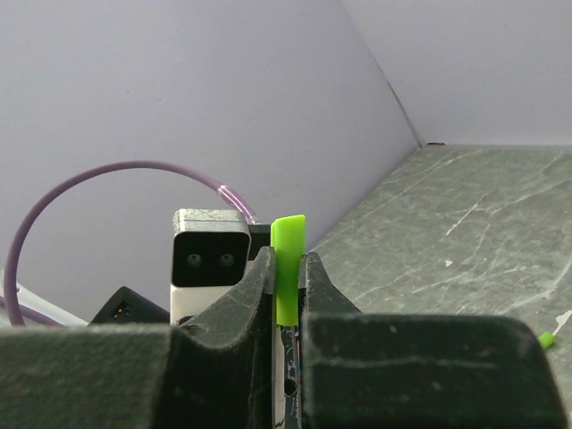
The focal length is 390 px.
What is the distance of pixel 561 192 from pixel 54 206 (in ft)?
2.579

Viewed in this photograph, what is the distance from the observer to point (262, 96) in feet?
2.511

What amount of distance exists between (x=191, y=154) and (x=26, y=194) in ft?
0.882

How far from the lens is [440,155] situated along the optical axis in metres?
0.814

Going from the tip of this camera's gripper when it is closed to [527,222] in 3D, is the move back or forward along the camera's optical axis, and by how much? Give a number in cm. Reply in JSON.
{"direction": "forward", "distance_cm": 37.5}

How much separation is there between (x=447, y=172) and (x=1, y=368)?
2.619 feet

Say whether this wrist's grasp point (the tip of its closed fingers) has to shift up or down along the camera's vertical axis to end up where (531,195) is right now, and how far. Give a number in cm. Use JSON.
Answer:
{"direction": "up", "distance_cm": 4.7}

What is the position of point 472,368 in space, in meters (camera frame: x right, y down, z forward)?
(0.015, 0.012, 0.030)

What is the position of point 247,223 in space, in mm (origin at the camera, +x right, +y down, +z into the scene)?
(-22, 5, 230)

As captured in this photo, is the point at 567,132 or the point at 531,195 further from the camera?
the point at 567,132

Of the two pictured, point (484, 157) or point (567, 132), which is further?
point (484, 157)

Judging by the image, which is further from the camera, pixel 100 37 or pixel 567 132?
pixel 100 37

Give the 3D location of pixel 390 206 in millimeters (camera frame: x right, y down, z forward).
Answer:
(213, -17, 780)

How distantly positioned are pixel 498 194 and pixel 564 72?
19.8 centimetres

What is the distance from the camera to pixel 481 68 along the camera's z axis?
0.645 metres

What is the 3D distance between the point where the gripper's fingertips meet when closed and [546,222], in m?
0.499

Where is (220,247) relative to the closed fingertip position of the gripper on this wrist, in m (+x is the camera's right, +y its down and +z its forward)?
(-0.040, 0.000, 0.069)

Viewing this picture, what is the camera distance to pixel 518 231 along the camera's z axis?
523 millimetres

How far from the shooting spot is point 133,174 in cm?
69.8

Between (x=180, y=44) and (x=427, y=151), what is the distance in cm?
56.1

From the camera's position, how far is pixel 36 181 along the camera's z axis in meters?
0.646

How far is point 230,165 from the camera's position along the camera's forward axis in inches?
30.00

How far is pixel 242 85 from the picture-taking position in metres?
0.748

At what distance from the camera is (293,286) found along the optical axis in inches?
4.12

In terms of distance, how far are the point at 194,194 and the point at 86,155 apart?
0.189m

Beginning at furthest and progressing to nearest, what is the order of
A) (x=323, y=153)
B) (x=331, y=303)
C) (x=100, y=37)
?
(x=323, y=153) → (x=100, y=37) → (x=331, y=303)

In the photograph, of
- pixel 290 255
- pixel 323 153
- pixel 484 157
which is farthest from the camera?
pixel 323 153
